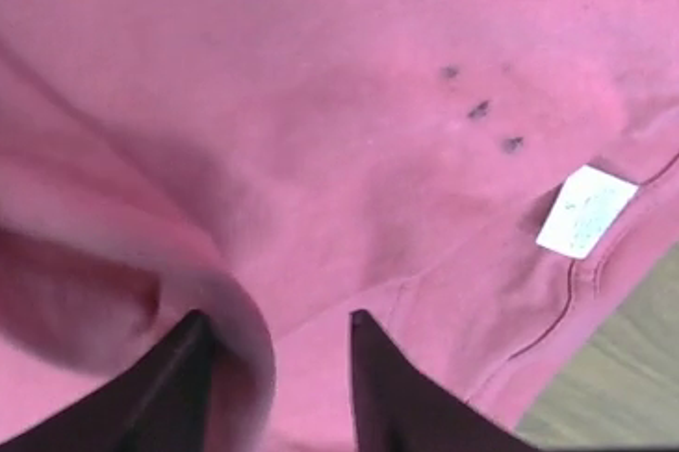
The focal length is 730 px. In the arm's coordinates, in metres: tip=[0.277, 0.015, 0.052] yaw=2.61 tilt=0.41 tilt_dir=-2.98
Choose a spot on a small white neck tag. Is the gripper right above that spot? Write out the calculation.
Small white neck tag: pixel (590, 199)
Spot straight below the gripper: (239, 244)
Gap right in the image ≈ 0.101 m
Gap up in the image ≈ -0.010 m (measured in the arm's xy plane; from this camera angle, the point appears above the landing spot)
Image right, in the arm's axes = (cos(yaw), sin(yaw)) = (cos(2.61), sin(2.61)) = (-0.862, 0.507)
Image up, in the arm's axes = (-sin(yaw), cos(yaw)) = (-0.507, -0.862)
Move = gap right · image right + gap up · image up = 0.101 · (-0.862, 0.507) + (-0.010) · (-0.507, -0.862) = (-0.082, 0.060) m
New position = tip + move = (0.277, 0.015) + (-0.082, 0.060) = (0.195, 0.075) m
Length of the move = √((-0.082)² + 0.060²) = 0.102 m
Lined up (within 0.02 m)? 0.102 ≥ 0.02, so no
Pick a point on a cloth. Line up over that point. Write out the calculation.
Cloth: pixel (80, 60)
Spot straight below the gripper: (239, 244)
Gap right in the image ≈ -0.028 m
Gap up in the image ≈ 0.049 m
Image right, in the arm's axes = (cos(yaw), sin(yaw)) = (cos(2.61), sin(2.61)) = (-0.862, 0.507)
Image up, in the arm's axes = (-sin(yaw), cos(yaw)) = (-0.507, -0.862)
Move = gap right · image right + gap up · image up = -0.028 · (-0.862, 0.507) + 0.049 · (-0.507, -0.862) = (-0.001, -0.056) m
New position = tip + move = (0.277, 0.015) + (-0.001, -0.056) = (0.276, -0.041) m
Length of the move = √((-0.001)² + (-0.056)²) = 0.056 m
Lined up to begin with (within 0.02 m)? 0.056 ≥ 0.02, so no
